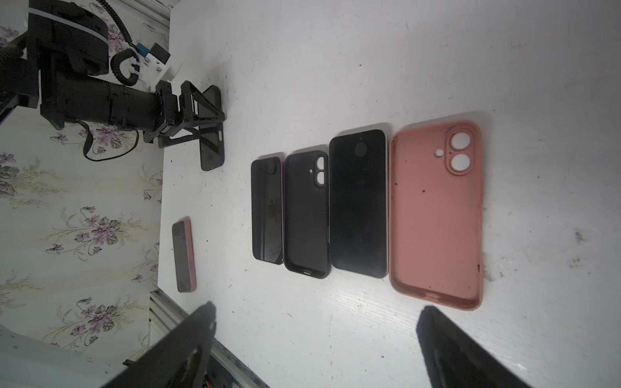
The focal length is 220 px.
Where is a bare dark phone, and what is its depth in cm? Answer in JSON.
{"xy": [266, 170], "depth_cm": 33.0}
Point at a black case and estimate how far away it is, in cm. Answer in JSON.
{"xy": [307, 259], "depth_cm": 28.7}
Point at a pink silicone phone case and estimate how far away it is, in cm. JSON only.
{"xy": [436, 196], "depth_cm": 20.1}
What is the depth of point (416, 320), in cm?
21.2
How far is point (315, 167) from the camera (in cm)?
28.3
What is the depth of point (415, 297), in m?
0.20
